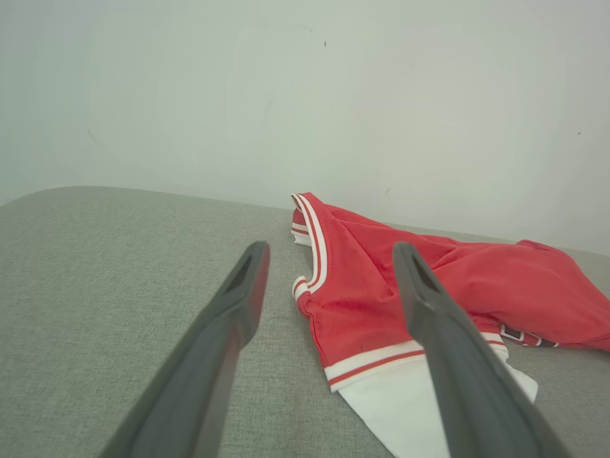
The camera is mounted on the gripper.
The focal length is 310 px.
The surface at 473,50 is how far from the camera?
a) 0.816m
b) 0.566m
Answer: b
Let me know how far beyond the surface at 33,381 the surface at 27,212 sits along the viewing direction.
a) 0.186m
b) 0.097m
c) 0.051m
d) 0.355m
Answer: a
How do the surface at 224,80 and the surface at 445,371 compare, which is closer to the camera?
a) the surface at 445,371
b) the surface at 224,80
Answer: a
